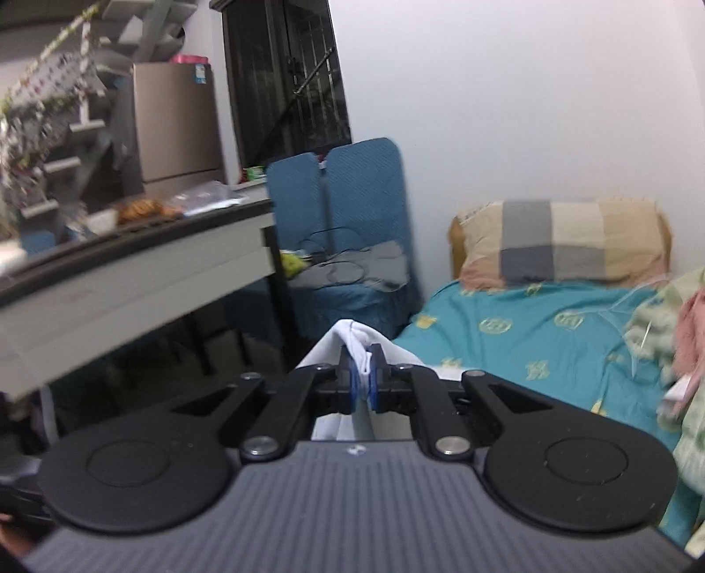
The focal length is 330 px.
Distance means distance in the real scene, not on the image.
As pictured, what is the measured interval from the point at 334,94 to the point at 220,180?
2.998 ft

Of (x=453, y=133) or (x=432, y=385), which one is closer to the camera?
(x=432, y=385)

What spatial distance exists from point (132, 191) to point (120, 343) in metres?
1.507

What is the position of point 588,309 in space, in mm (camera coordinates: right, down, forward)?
(551, 85, 649)

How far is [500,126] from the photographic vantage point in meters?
1.004

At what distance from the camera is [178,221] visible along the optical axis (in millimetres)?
587

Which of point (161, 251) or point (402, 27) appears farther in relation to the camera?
point (402, 27)

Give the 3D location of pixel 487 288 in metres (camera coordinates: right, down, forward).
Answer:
(0.357, 0.039, 0.871)

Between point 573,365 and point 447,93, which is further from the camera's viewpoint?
point 447,93

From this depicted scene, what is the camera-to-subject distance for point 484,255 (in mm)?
944

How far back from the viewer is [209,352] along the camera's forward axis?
1648mm

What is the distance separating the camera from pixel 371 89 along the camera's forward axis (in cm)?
122.9

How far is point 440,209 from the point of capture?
1.243 metres

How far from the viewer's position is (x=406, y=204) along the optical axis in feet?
4.325

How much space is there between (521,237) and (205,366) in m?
1.450

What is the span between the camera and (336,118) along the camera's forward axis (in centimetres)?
143.3

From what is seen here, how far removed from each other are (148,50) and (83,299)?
214.2 centimetres
